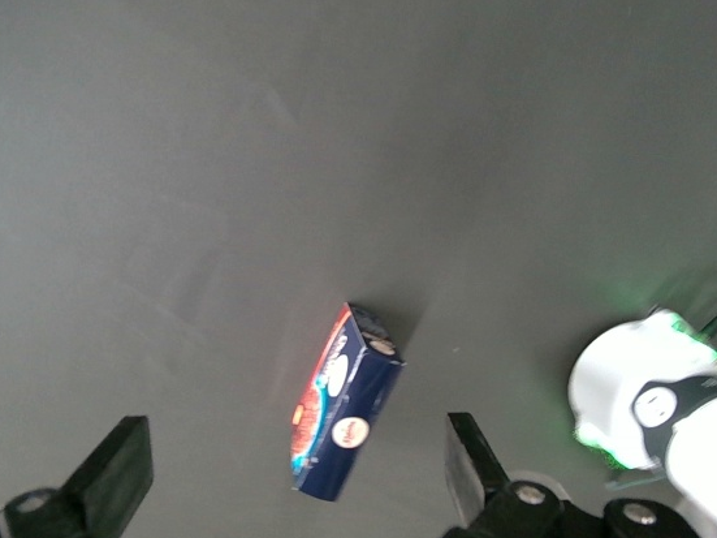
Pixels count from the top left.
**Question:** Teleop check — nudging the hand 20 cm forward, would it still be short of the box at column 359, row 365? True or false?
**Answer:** true

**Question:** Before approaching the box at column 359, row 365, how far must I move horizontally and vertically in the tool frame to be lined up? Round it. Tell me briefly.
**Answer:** Move 4 cm right and 9 cm down.

